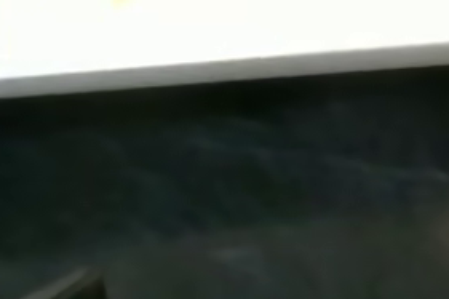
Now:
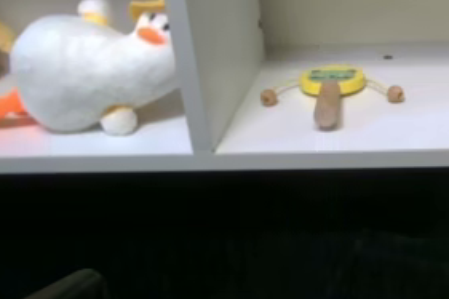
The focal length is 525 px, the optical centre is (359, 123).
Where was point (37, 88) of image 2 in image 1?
out of view
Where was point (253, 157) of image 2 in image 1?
[0, 64]
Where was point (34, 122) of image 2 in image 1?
out of view
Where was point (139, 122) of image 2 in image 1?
out of view
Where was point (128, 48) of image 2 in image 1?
out of view
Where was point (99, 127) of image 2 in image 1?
out of view
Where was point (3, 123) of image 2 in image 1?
out of view
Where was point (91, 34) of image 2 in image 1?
out of view
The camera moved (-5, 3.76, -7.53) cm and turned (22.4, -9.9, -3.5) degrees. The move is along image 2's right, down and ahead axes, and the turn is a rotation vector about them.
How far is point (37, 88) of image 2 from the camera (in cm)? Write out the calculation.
In image 1: out of view, so can't triangulate
Depth ≈ 32.8 cm
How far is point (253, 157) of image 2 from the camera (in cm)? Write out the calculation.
In image 1: (0, 64)
Lens distortion: small
Without the rotation = (0, 64) rotated by (-22.4, 9.9, 3.5) degrees = (112, 251)
Shift in x = 112 − 253 = -141 px
Pixels from centre = 112 − 359 = -247 px
Depth = (focal length × move right − pixels from centre × move ahead) ÷ shift = (525 × (-5) − (-247) × (-7.53)) ÷ (-141) = (-2625 − 1859.91) ÷ (-141) = -4484.91 ÷ (-141) = 31.8 cm
